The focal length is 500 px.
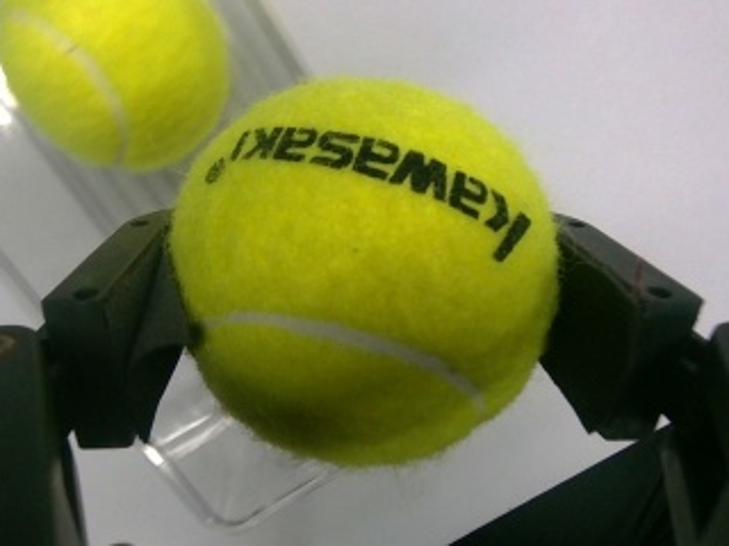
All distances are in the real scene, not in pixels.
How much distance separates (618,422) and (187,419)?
18.8 centimetres

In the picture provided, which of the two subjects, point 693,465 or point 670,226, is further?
point 670,226

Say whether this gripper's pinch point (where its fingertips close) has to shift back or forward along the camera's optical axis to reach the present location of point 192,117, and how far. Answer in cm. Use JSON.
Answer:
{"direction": "forward", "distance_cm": 4.3}

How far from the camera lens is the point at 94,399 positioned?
7.3 cm

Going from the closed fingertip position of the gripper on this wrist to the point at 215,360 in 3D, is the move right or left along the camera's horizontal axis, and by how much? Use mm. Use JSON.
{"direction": "left", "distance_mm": 21}

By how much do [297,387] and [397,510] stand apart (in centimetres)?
20.0

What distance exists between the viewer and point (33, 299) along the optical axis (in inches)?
7.80

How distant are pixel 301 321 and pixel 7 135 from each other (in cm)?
18.5

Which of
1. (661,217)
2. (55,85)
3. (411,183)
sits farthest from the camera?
(661,217)

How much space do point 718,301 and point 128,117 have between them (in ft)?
0.878

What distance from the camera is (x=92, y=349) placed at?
70 millimetres

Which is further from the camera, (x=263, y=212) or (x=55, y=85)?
(x=55, y=85)

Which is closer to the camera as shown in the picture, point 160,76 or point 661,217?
point 160,76

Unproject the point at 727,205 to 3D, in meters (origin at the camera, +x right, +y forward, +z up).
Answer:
(0.167, 0.238, 0.031)

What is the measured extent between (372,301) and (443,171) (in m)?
0.022

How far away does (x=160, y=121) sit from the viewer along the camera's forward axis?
144mm

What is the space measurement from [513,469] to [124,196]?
0.727 feet

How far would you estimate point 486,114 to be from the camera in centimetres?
21.3

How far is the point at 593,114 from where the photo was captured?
220 mm

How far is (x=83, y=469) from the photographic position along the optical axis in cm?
21.7

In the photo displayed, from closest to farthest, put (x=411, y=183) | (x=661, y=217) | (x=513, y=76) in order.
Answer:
(x=411, y=183), (x=513, y=76), (x=661, y=217)

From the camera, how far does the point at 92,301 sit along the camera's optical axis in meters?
0.068

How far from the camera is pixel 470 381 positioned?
7.6 centimetres

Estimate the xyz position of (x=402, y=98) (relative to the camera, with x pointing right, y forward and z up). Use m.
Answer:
(0.006, 0.080, 0.028)

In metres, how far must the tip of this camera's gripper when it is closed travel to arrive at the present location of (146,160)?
0.087

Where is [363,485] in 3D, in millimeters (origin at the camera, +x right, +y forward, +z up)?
(-1, 239, -103)

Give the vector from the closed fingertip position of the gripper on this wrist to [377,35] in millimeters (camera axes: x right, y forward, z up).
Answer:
(8, 91, 91)
